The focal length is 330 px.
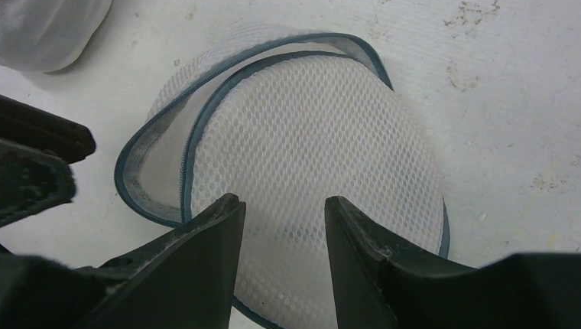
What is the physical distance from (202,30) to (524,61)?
259 millimetres

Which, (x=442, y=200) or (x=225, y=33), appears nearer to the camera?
(x=442, y=200)

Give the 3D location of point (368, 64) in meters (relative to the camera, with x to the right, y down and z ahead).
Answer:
(0.057, -0.073, 0.242)

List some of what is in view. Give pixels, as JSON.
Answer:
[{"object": "white mesh laundry bag", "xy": [312, 154]}]

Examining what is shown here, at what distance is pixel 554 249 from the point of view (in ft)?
0.668

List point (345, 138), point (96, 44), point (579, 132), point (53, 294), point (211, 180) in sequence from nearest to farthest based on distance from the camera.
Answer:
point (53, 294) → point (211, 180) → point (345, 138) → point (579, 132) → point (96, 44)

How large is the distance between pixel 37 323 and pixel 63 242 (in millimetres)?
342

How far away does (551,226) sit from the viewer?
0.675 ft

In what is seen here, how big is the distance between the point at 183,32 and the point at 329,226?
255mm

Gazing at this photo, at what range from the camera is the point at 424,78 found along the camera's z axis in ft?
0.789

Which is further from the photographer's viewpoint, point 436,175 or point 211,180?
point 436,175

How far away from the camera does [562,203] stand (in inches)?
8.10

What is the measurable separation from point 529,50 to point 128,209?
0.339 meters

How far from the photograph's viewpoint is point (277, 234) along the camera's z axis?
0.523 feet

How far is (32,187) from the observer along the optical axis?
8.9cm

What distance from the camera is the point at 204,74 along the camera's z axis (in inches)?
6.39

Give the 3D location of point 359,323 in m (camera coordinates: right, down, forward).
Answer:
(0.018, 0.042, 0.087)

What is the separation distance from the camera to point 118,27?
1.091 feet
